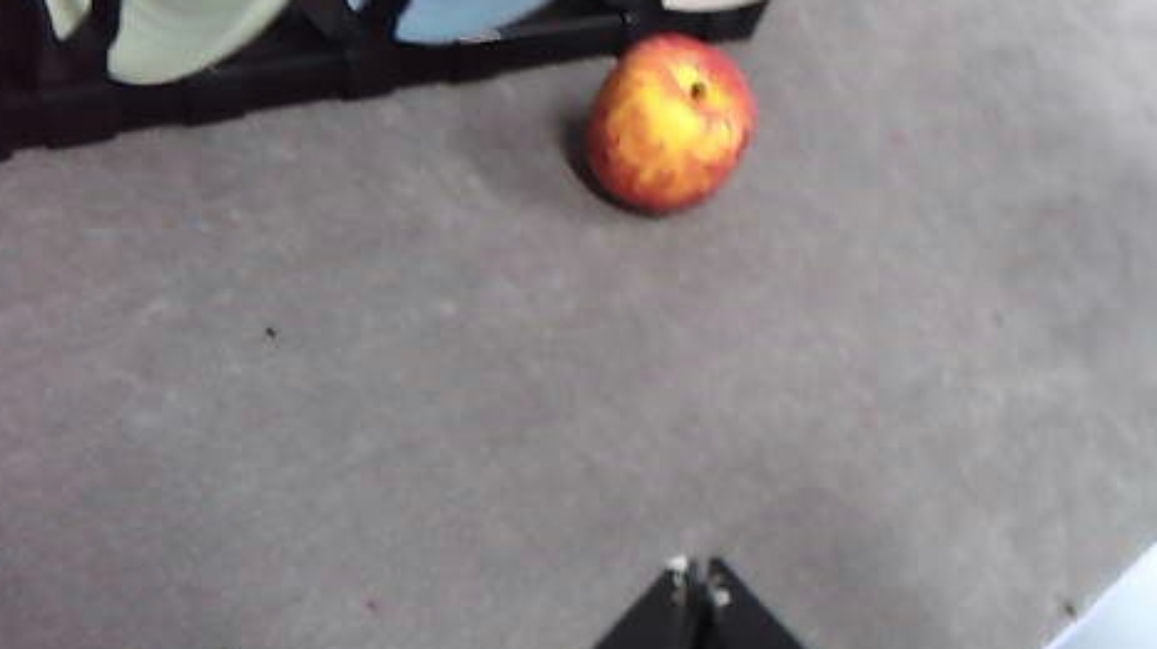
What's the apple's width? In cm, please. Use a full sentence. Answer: To fit around the apple, the fingers should spread 6.5 cm.
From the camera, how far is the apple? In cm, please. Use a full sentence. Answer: The camera sees the apple at a depth of 46.8 cm.
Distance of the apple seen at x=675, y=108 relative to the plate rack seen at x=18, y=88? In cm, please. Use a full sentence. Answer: The plate rack seen at x=18, y=88 and the apple seen at x=675, y=108 sit about 23.8 cm from each other.
